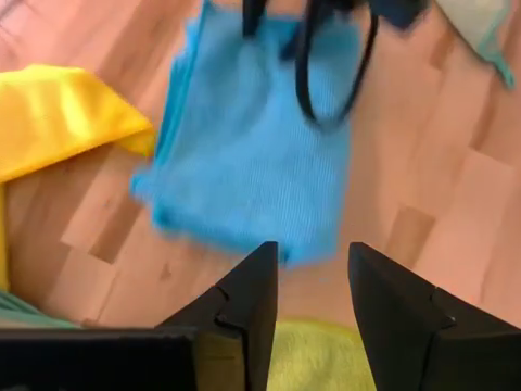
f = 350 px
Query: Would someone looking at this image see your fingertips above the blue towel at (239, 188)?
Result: no
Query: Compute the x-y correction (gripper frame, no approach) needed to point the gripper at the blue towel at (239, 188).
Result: left 1.8 inches, down 1.1 inches
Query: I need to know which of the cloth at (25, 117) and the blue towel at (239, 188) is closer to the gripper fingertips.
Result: the blue towel
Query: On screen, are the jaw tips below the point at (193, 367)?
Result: no
